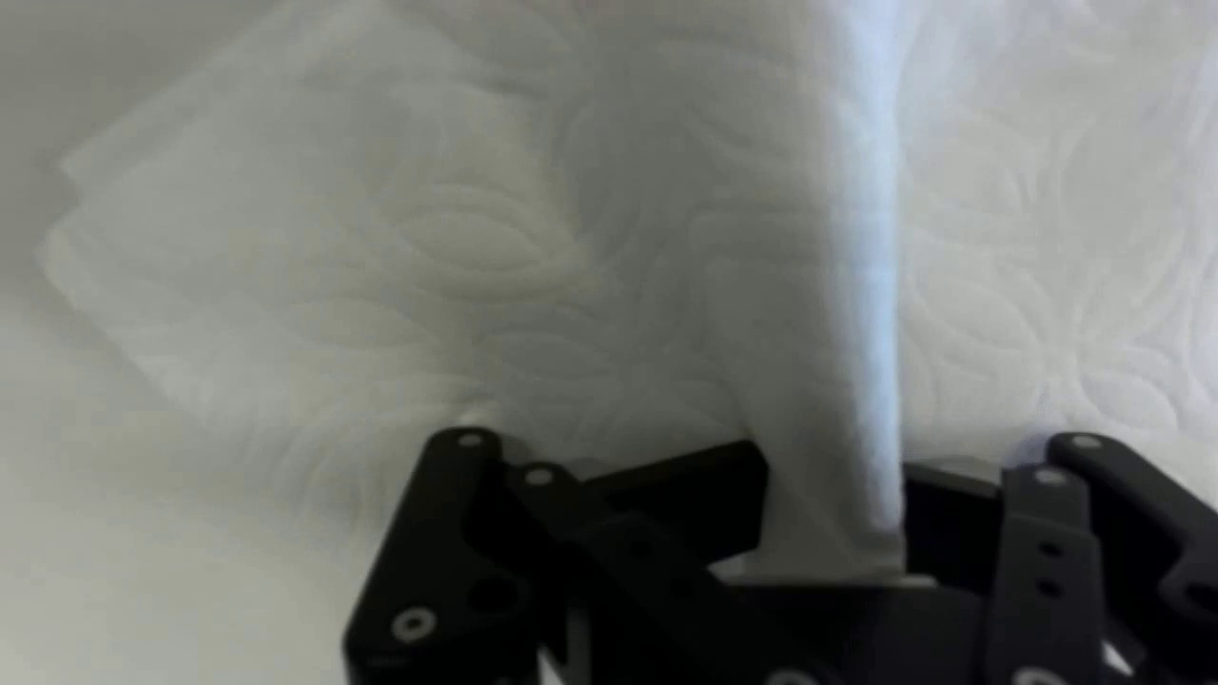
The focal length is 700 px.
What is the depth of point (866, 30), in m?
0.112
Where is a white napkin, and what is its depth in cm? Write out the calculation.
Position in the image: (509, 217)
Edge pixels: (61, 288), (893, 288)
Span in pixels = 893 − 61 = 832 px
Actual span ≈ 15.0 cm
Depth = focal length × actual span ÷ span in pixels = 700 × 15.0 ÷ 832 = 12.6 cm
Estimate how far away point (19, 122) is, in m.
0.114
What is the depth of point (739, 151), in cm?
11.7
